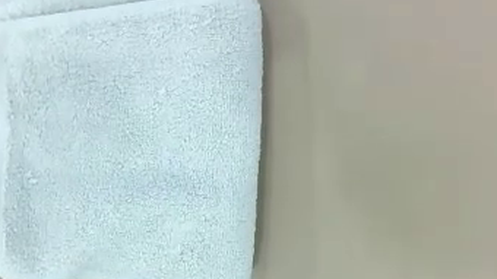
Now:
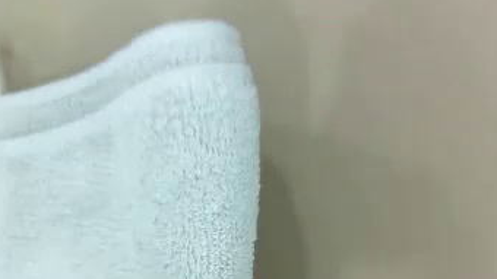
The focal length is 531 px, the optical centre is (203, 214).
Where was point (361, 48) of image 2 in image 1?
out of view
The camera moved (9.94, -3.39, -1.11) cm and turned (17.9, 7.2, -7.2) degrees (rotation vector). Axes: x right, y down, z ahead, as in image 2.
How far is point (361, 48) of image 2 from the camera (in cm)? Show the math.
In image 1: out of view, so can't triangulate
Depth ≈ 27.7 cm
